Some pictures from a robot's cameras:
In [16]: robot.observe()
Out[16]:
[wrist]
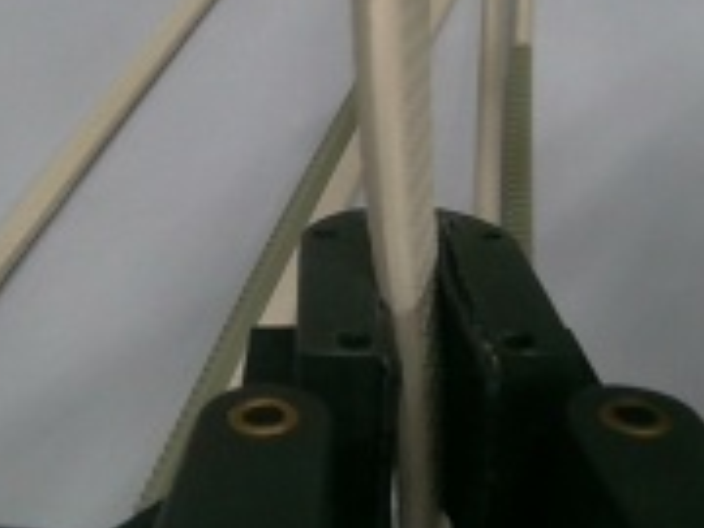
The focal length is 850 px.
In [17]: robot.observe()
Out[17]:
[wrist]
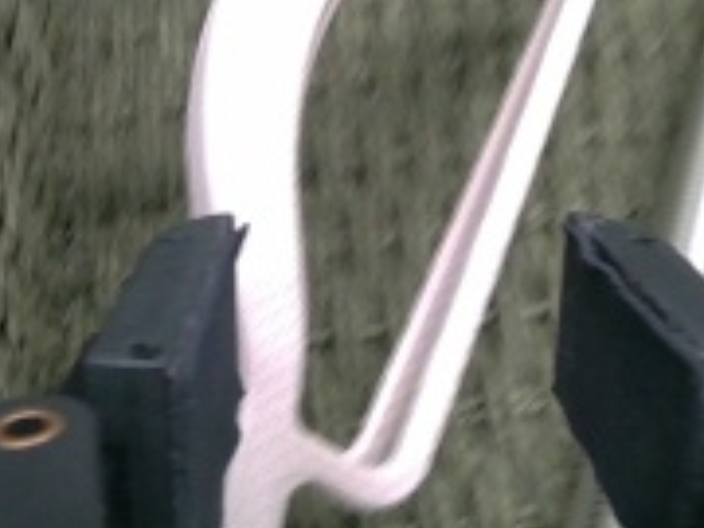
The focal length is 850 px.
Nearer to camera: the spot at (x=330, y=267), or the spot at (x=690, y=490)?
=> spot at (x=690, y=490)
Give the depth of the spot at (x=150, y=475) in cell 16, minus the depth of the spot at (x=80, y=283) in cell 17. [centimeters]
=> -5.8
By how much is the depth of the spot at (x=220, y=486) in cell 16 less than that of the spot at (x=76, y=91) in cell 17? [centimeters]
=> 16.8
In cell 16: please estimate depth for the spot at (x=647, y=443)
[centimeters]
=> 7.0
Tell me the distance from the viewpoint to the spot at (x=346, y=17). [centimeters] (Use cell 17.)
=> 24.5
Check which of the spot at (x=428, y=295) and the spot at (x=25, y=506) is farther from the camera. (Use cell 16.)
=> spot at (x=25, y=506)
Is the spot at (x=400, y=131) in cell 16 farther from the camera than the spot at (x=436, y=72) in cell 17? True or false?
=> False.
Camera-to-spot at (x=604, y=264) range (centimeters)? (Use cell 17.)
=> 9.5
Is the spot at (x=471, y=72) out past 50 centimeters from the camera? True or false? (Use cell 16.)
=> False.
